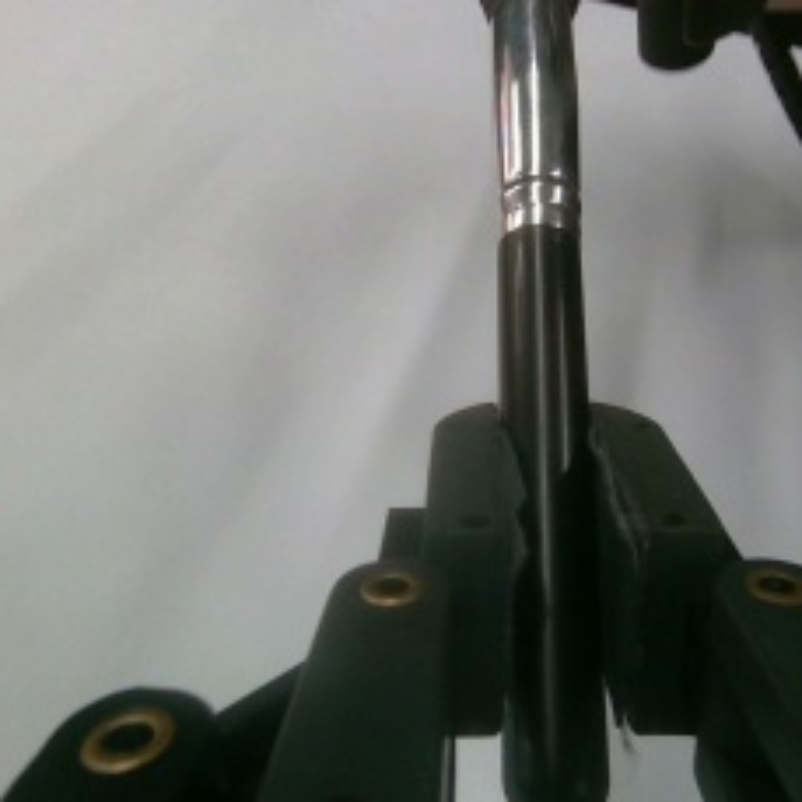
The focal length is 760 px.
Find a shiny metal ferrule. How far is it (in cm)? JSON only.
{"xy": [537, 201], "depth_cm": 9.6}
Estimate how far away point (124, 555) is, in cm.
20.4
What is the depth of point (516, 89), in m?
0.10
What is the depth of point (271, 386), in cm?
24.8
